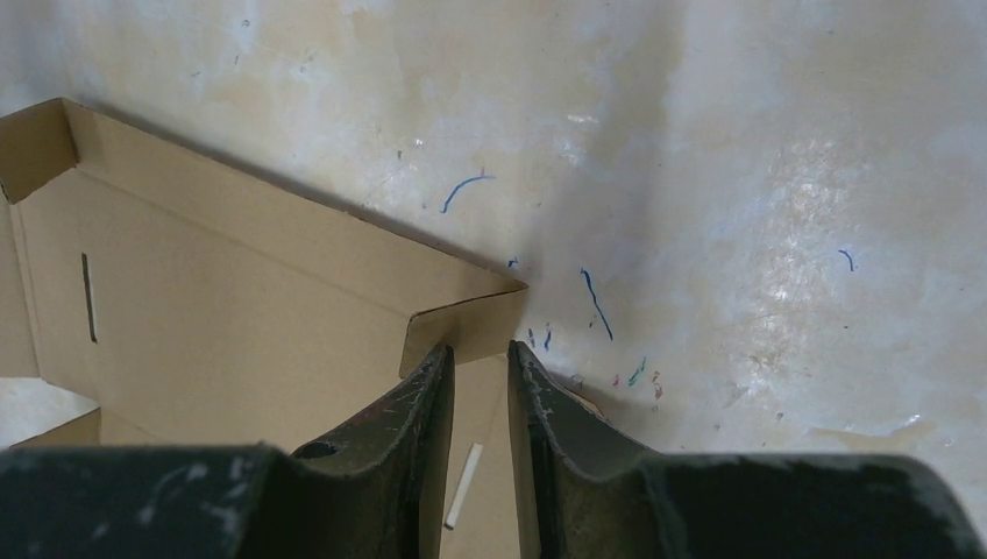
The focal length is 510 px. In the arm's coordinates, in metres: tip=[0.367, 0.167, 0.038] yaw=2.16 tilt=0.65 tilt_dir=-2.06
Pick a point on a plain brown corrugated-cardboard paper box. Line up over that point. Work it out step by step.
Plain brown corrugated-cardboard paper box: pixel (220, 308)
Spot straight below the gripper: (494, 336)
Offset right in the image: about -0.116 m
Offset up in the image: about -0.007 m (measured parallel to the ground, though from here the point appears above the landing spot)
Image right, in the arm's axes = (cos(yaw), sin(yaw)) = (cos(2.16), sin(2.16)) = (-0.556, 0.831)
Image up, in the arm's axes = (-sin(yaw), cos(yaw)) = (-0.831, -0.556)
Move = offset right * image right + offset up * image up = -0.116 * (-0.556, 0.831) + (-0.007) * (-0.831, -0.556) = (0.070, -0.093) m
Target = tip + move = (0.367, 0.167) + (0.070, -0.093) = (0.437, 0.074) m
Distance to move = sqrt(0.070^2 + (-0.093)^2) = 0.116 m
Lined up already (within 0.02 m)? 0.116 >= 0.02, so no
